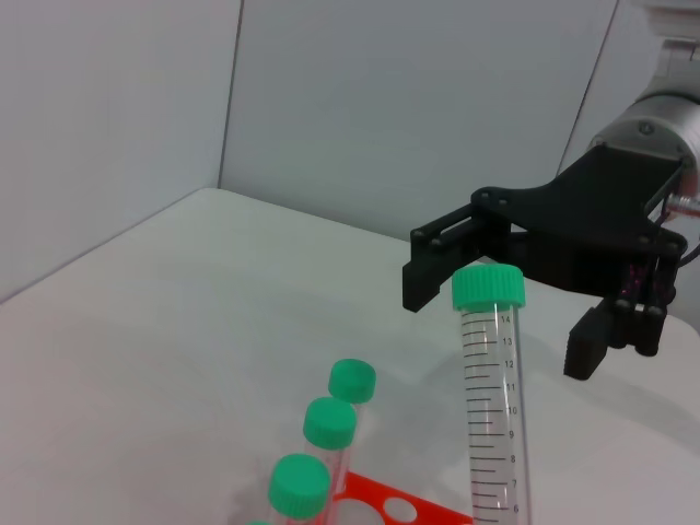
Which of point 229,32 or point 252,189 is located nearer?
point 229,32

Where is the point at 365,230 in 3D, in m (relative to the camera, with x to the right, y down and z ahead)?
(0.028, -0.043, 0.811)

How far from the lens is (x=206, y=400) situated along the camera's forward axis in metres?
0.439

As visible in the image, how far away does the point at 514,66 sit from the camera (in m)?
0.708

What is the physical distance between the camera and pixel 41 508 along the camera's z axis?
0.333 metres

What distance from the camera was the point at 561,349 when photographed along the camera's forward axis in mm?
628

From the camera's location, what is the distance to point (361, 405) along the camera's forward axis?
287 millimetres

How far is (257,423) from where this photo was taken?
43.1 centimetres

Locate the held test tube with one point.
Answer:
(494, 404)

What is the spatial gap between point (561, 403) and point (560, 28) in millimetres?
385

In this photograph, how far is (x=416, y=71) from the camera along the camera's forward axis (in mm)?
730

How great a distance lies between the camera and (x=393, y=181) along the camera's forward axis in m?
0.781

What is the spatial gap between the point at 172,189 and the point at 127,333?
25.8 cm

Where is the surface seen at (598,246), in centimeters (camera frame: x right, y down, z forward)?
(9.9, -0.7, 25.9)

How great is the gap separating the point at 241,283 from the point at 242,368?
133 millimetres

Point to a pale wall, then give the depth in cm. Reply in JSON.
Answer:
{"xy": [384, 98], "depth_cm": 74.8}

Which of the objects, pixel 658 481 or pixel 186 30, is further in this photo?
pixel 186 30

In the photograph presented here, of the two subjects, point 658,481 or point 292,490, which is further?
point 658,481

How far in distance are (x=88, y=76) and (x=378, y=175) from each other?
36.4cm
